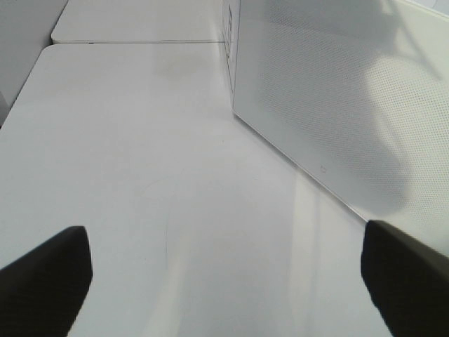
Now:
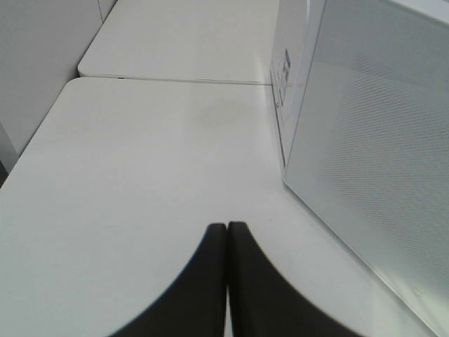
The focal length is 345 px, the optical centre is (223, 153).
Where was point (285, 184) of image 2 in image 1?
[234, 114]
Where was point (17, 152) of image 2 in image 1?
[8, 105]
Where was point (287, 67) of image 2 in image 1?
[231, 19]
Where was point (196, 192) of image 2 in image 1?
[163, 125]
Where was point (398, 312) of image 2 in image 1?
[316, 191]
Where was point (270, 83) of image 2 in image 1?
[222, 41]
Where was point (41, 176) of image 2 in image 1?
[31, 122]
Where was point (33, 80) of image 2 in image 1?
[15, 44]
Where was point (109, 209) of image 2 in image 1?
[92, 141]
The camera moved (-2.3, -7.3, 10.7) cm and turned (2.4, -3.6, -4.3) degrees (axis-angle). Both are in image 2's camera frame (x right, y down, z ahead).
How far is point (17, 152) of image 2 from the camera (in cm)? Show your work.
Match in image 1: (8, 105)
Lens distortion: small
Corrected for the turn = (8, 105) rotated by (-2.4, 3.6, 4.3) degrees = (42, 107)
Disparity in y = 107 - 152 = -45 px
Pixels from centre = 107 - 153 = -46 px
Depth = (focal length × move down - pixels from centre × move ahead) / disparity = (345 × (-7.3) - (-46) × 10.7) / (-45) = (-2518.5 - (-492.2)) / (-45) = -2026.3 / (-45) = 45.0 cm
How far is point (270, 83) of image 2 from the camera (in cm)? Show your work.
Match in image 1: (222, 41)
Lens distortion: small
Corrected for the turn = (222, 41) rotated by (-2.4, 3.6, 4.3) degrees = (251, 58)
Disparity in y = 58 - 83 = -25 px
Pixels from centre = 58 - 153 = -95 px
Depth = (focal length × move down - pixels from centre × move ahead) / disparity = (345 × (-7.3) - (-95) × 10.7) / (-25) = (-2518.5 - (-1016.5)) / (-25) = -1502 / (-25) = 60.1 cm
